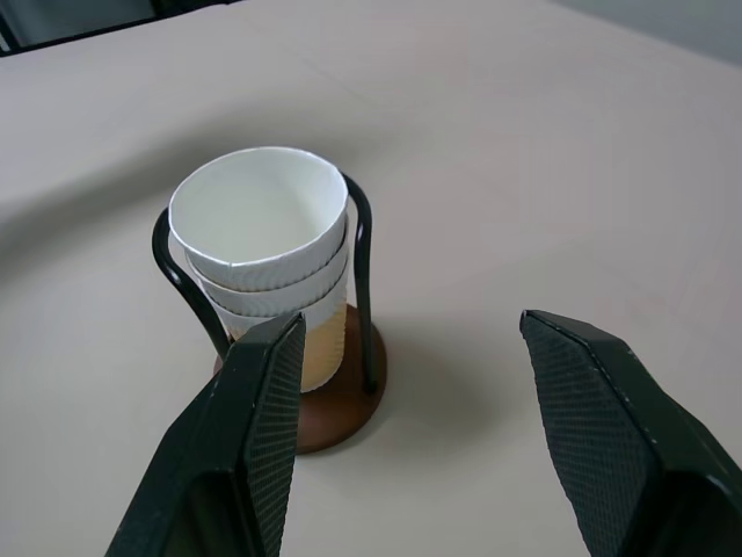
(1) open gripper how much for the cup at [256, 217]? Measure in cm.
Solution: 6.9 cm
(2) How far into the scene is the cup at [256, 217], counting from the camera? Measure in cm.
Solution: 21.3 cm
